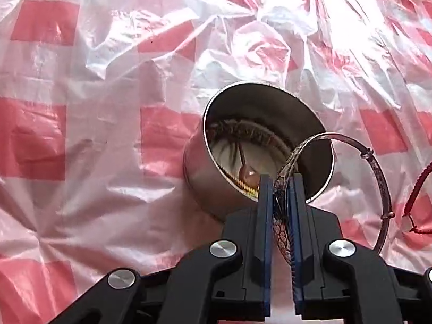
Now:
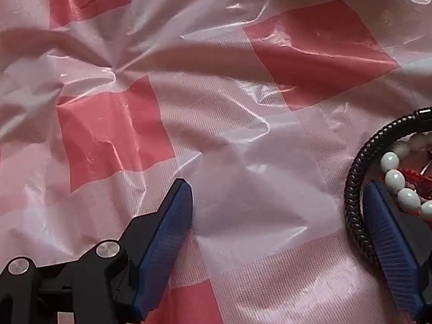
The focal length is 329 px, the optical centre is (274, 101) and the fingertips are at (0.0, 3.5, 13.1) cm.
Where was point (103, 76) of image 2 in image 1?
[30, 240]
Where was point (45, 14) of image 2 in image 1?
out of view
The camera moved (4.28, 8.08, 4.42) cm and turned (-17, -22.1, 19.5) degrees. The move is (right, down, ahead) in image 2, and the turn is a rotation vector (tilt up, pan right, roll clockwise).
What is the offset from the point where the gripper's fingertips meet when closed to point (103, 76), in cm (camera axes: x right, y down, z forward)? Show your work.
In image 1: (30, 240)
Lens distortion: too large to triangulate
Estimated depth ≈ 16.0 cm
Right of the camera ≈ -9.3 cm
Down from the camera ≈ -1.4 cm
Offset = (right, down, depth) - fingertips = (-9.3, -1.4, 16.0) - (0.0, 3.5, 13.1) = (-9.3, -4.9, 2.9) cm
Would closing now pinch that exact spot? no
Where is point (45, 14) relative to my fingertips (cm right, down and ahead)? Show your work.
In image 1: out of view, so can't triangulate
Estimated depth ≈ 16.4 cm
Right of the camera ≈ -14.4 cm
Down from the camera ≈ -5.5 cm
Offset = (right, down, depth) - fingertips = (-14.4, -5.5, 16.4) - (0.0, 3.5, 13.1) = (-14.4, -9.0, 3.3) cm
Would closing now pinch that exact spot? no
